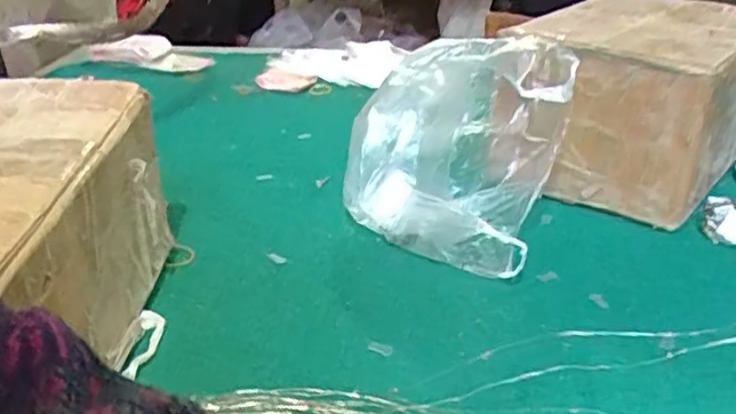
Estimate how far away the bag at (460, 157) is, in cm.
61.9
